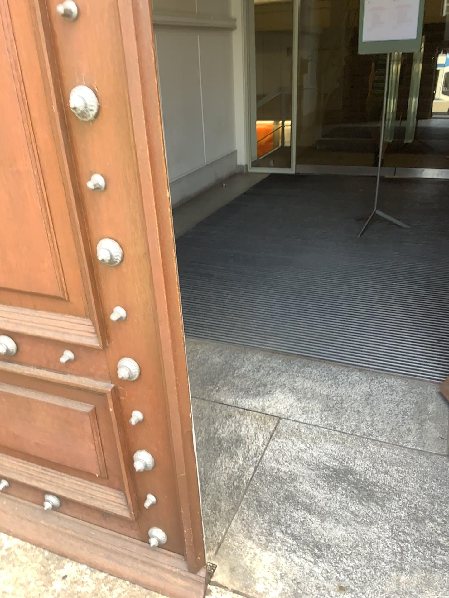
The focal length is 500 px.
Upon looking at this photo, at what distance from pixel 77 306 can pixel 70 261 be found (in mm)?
121

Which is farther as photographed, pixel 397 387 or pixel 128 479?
pixel 397 387

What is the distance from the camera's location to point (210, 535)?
166cm

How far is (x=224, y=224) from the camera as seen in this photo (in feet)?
15.5

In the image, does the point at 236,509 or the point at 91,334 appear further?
the point at 236,509

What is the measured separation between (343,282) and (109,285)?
8.48 feet

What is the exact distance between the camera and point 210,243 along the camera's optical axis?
4.31m

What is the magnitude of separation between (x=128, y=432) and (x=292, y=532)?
71 cm

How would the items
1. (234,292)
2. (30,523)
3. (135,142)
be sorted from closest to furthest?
(135,142), (30,523), (234,292)

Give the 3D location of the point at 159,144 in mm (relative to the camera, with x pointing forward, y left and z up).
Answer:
(920, 119, 274)

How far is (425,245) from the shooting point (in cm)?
405

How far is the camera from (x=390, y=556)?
5.15 feet

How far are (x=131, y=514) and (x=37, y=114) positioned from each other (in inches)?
45.2

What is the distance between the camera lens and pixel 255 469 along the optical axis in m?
1.91

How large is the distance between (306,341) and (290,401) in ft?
1.86

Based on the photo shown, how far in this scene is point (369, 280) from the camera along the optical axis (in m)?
3.49

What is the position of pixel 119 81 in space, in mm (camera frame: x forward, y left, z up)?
(912, 191, 387)

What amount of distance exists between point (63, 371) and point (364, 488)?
117 cm

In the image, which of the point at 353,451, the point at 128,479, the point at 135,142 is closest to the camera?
the point at 135,142

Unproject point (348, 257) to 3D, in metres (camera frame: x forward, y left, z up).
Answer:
(3.90, -0.98, 0.28)

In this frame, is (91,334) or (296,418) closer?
(91,334)

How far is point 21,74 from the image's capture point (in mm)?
1012

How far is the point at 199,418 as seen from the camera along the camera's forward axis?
2205mm
